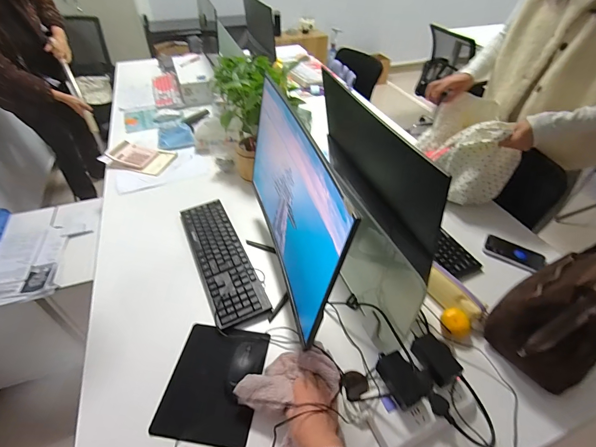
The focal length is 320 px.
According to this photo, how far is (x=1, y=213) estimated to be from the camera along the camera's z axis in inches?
45.37

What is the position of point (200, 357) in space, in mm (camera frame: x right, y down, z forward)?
(-202, 276, 666)

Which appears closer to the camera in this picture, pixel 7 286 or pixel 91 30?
pixel 7 286

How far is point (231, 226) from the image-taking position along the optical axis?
0.92m

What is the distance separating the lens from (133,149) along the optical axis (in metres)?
1.18

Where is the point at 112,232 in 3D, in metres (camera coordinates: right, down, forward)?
(-0.527, 0.026, 0.918)

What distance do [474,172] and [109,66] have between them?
2357 mm

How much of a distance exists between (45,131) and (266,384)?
6.044ft

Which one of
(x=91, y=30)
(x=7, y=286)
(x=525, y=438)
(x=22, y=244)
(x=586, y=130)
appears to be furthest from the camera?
(x=91, y=30)

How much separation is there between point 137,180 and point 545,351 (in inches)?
45.93

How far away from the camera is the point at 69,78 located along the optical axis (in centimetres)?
147.0

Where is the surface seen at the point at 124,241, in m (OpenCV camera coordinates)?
(-0.478, 0.051, 0.893)

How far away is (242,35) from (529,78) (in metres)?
1.61

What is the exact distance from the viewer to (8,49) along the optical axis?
1.33m

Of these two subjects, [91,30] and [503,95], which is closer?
[503,95]

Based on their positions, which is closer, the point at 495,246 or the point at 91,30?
the point at 495,246

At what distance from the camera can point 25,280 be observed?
3.297ft

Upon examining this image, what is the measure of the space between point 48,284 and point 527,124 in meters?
1.42

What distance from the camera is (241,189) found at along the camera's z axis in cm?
108.3

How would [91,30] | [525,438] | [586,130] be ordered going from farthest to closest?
[91,30] > [586,130] > [525,438]

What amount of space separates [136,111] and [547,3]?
150.3 centimetres

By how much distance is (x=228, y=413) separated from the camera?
58.9cm

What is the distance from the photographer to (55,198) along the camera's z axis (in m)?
1.93
